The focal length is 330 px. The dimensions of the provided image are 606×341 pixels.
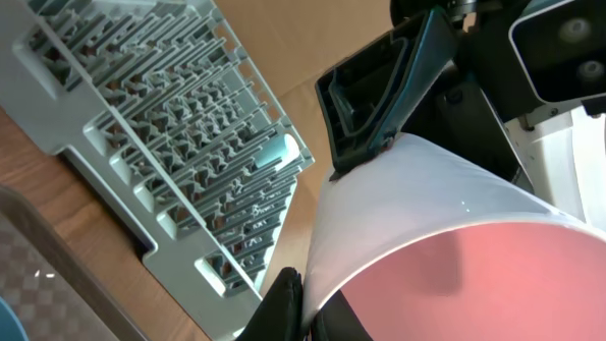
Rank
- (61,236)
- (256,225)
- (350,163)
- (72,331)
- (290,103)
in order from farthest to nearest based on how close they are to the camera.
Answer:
1. (290,103)
2. (256,225)
3. (61,236)
4. (72,331)
5. (350,163)

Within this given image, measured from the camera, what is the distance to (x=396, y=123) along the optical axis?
0.376 feet

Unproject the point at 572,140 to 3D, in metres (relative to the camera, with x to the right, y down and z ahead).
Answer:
(0.205, -0.022, 0.249)

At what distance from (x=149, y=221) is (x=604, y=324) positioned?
0.383 meters

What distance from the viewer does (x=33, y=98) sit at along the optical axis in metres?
0.329

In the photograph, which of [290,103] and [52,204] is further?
[290,103]

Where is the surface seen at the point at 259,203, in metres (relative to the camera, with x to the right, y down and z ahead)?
(-0.083, 0.061, 0.626)

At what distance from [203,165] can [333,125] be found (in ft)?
1.526

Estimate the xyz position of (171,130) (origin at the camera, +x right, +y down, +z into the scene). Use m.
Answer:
(-0.212, -0.064, 0.531)

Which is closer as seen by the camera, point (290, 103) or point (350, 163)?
point (350, 163)

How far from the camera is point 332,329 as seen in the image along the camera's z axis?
0.061 metres

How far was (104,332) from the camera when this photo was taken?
12.74 inches

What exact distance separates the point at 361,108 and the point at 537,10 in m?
0.084

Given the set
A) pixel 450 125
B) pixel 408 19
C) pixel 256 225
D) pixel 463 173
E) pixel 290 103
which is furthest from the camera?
pixel 290 103

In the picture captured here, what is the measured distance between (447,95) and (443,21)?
37 mm

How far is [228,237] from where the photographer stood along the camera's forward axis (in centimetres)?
52.4

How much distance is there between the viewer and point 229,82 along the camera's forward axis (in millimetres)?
774

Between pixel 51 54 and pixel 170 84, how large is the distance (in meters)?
0.263

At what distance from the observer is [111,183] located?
14.13 inches

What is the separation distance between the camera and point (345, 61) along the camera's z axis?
160mm

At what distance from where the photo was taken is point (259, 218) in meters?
0.590

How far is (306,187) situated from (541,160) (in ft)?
2.505

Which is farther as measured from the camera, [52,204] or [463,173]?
[52,204]
